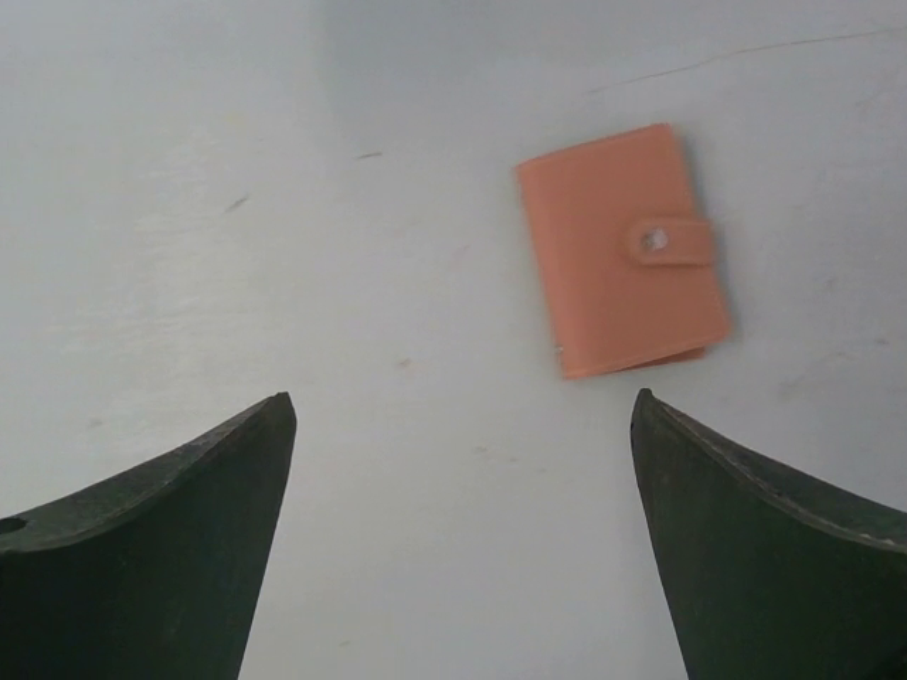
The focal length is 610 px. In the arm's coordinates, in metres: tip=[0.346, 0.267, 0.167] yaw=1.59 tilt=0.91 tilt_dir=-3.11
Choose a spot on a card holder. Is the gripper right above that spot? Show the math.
Card holder: pixel (622, 252)
Going straight down, the gripper lands at: (466, 379)
Error right in the picture ≈ 0.071 m
Error up in the picture ≈ 0.059 m
Picture right, in the arm's axes = (cos(yaw), sin(yaw)) = (cos(1.59), sin(1.59)) = (-0.019, 1.000)
Picture up, in the arm's axes = (-sin(yaw), cos(yaw)) = (-1.000, -0.019)
Move = error right × picture right + error up × picture up = 0.071 × (-0.019, 1.000) + 0.059 × (-1.000, -0.019) = (-0.060, 0.070) m
Target = tip + move = (0.346, 0.267) + (-0.060, 0.070) = (0.286, 0.337) m
Distance to move = √((-0.060)² + 0.070²) = 0.092 m
Lined up (within 0.02 m)? 0.092 ≥ 0.02, so no
